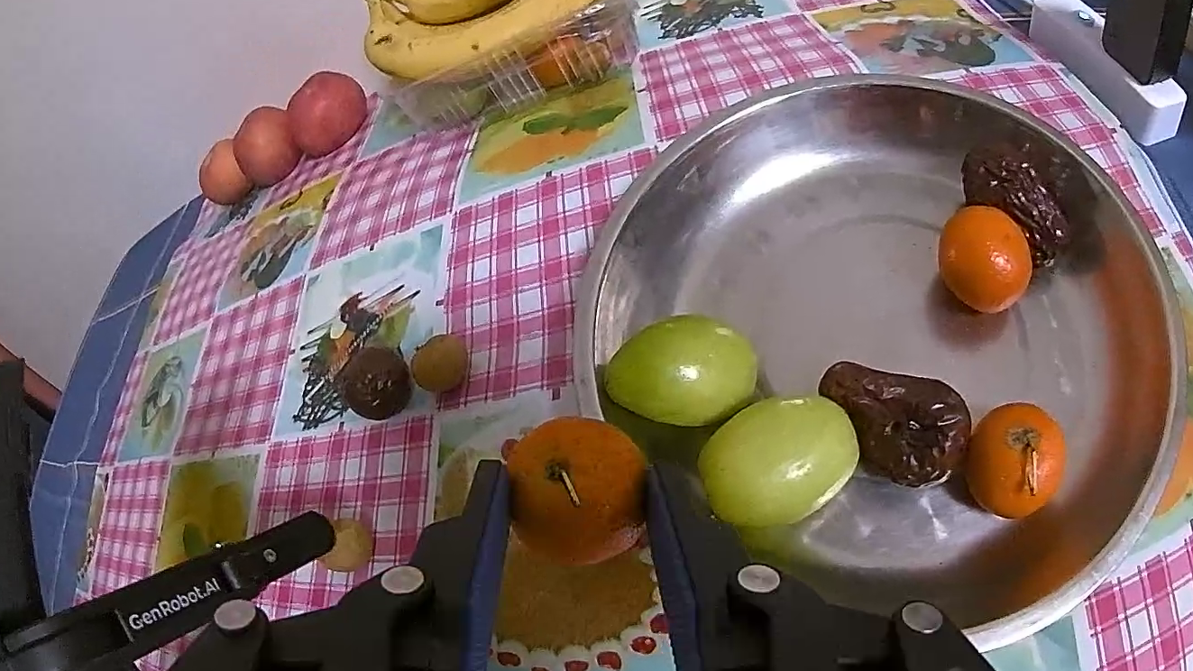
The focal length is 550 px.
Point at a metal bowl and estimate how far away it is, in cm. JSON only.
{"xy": [792, 220], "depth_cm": 22.7}
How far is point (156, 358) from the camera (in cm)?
41.5
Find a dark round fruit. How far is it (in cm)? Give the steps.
Pixel: (376, 375)
Endpoints: (377, 346), (377, 419)
Apparent size = 419 - 346 = 73 px
Real size ≈ 3.4 cm
Depth = focal length * real size / apparent size = 550 * 3.4 / 73 = 25.6 cm
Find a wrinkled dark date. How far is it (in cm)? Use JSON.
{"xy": [913, 424], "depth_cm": 14.1}
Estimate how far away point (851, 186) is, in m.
0.223
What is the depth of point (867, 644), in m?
0.064
